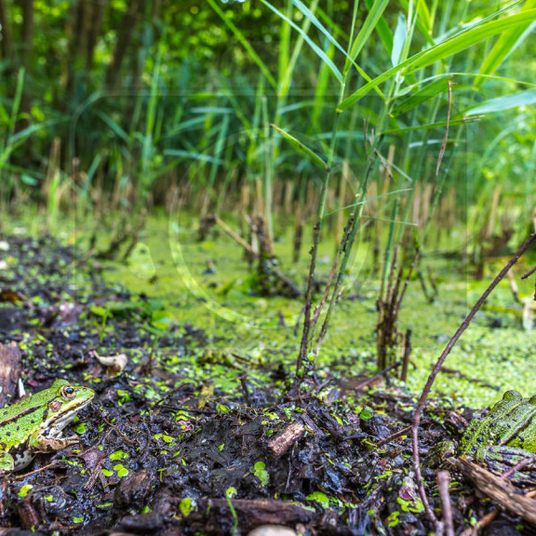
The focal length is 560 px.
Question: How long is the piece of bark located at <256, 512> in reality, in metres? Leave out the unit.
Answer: 0.049

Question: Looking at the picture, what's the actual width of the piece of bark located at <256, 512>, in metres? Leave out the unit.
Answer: 0.013

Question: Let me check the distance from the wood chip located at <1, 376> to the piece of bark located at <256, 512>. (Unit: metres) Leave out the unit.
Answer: 0.209

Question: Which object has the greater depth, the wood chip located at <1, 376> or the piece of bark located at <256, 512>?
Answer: wood chip

